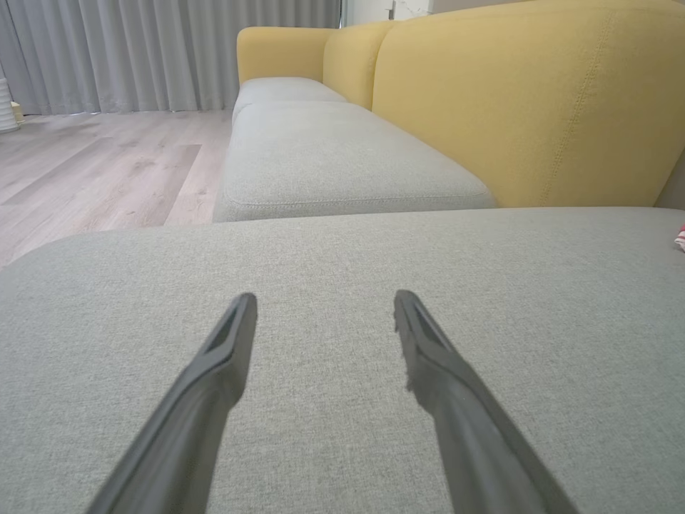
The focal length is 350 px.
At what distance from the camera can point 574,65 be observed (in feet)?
1.973

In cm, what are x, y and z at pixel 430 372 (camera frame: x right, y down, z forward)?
(2.0, 2.6, 7.8)

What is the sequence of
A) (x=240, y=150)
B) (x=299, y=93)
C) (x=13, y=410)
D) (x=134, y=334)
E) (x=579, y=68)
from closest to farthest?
(x=13, y=410) < (x=134, y=334) < (x=579, y=68) < (x=240, y=150) < (x=299, y=93)

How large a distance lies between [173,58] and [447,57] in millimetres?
3094

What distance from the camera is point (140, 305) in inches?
11.49

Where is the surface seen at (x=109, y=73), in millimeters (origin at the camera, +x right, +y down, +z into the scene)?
(-2116, -1672, 3059)

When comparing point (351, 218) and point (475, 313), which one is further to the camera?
point (351, 218)

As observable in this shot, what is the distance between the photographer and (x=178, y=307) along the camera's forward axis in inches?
11.43

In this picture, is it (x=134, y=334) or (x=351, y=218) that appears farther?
(x=351, y=218)

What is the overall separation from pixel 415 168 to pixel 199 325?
0.587 metres

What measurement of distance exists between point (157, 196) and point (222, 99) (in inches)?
92.13

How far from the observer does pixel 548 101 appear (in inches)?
25.31

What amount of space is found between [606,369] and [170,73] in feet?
12.641

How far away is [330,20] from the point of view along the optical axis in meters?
3.301

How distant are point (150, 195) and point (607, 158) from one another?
5.115 feet

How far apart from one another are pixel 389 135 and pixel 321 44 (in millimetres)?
2003

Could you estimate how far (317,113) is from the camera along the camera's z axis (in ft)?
3.814

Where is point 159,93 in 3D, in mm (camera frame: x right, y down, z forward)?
(-1731, -1548, 3235)

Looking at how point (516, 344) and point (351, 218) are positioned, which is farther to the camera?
point (351, 218)

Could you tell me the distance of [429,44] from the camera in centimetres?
106.1

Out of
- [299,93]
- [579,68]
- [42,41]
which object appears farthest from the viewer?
[42,41]

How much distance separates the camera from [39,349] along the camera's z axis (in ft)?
0.808

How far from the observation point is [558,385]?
0.241 m
